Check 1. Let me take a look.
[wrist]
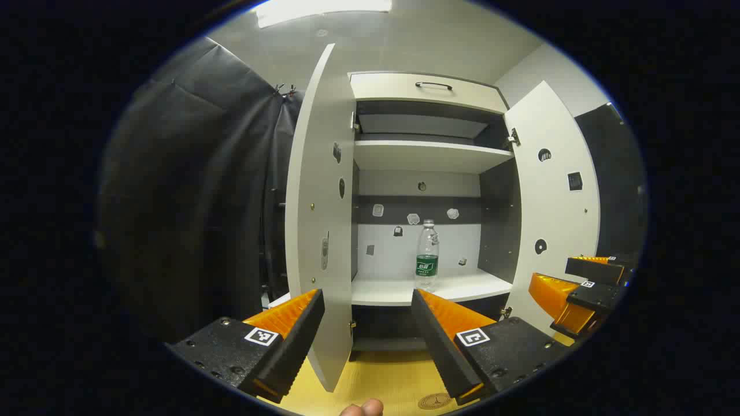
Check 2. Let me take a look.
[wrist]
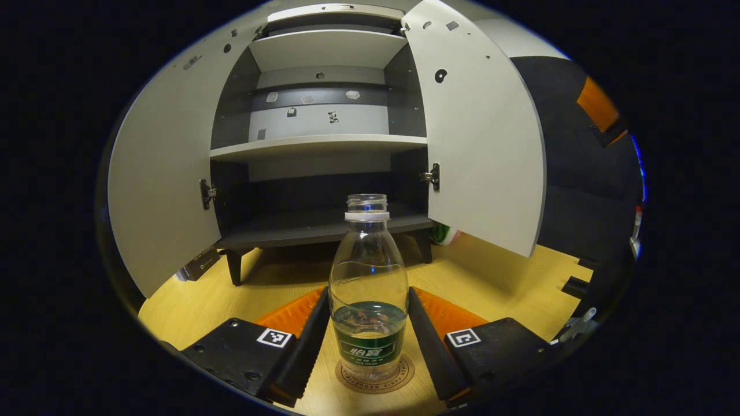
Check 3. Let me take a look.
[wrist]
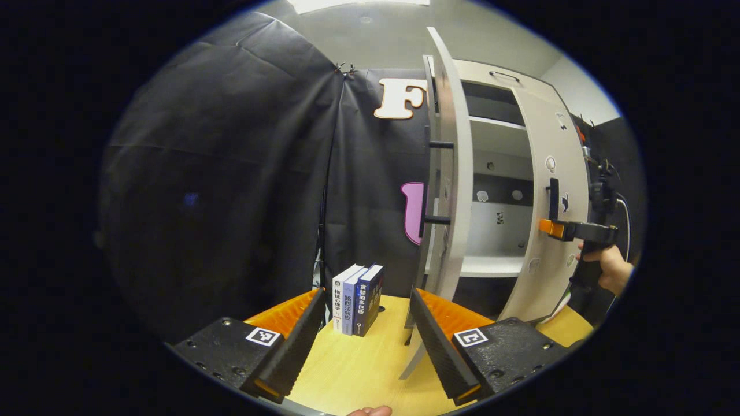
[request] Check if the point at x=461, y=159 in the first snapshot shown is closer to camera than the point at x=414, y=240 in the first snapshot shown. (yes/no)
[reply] yes
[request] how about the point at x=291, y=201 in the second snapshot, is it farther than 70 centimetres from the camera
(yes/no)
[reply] no
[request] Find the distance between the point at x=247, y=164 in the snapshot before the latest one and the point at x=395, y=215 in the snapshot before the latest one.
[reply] 46.8 centimetres
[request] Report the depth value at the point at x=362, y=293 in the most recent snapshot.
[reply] 45.0 centimetres
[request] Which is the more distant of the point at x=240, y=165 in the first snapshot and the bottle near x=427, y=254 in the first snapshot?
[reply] the point at x=240, y=165 in the first snapshot
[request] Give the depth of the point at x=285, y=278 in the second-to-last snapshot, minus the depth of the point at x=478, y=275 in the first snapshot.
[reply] -16.3 centimetres
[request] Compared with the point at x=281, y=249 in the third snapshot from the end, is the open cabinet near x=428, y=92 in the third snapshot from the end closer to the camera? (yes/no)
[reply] yes
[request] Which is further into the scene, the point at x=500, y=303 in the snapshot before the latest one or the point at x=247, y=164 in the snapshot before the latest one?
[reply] the point at x=247, y=164 in the snapshot before the latest one
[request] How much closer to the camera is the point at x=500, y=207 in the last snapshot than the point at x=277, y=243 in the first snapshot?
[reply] 11.9 centimetres
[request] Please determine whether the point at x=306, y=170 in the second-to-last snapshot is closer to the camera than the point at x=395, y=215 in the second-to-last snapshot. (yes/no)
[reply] no
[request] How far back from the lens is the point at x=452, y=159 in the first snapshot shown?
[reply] 51.4 centimetres
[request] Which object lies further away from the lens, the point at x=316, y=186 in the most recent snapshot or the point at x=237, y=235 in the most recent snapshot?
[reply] the point at x=316, y=186 in the most recent snapshot
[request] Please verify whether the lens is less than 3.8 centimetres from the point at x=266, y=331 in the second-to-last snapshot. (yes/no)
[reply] no
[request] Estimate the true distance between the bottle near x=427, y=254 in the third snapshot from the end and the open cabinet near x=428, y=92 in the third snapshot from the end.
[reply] 51.0 centimetres
